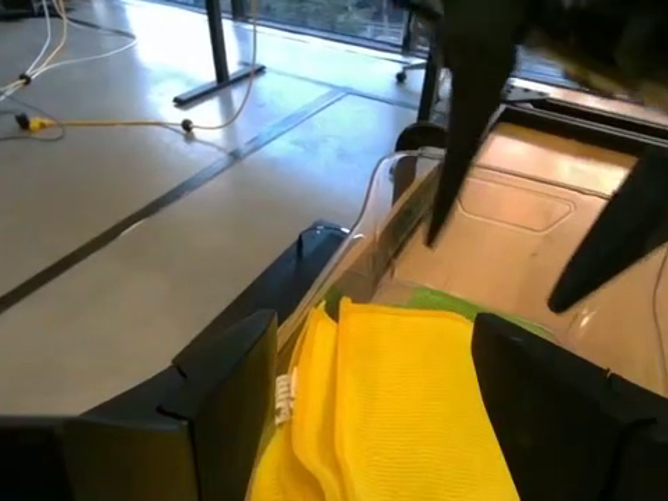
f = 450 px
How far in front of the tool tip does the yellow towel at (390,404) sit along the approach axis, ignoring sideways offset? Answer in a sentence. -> Measured along the approach axis, the fingertips are short of the yellow towel at (390,404) by 0.08 m.
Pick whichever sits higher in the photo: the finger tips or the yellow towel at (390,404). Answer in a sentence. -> In the photo, the finger tips appear higher than the yellow towel at (390,404).
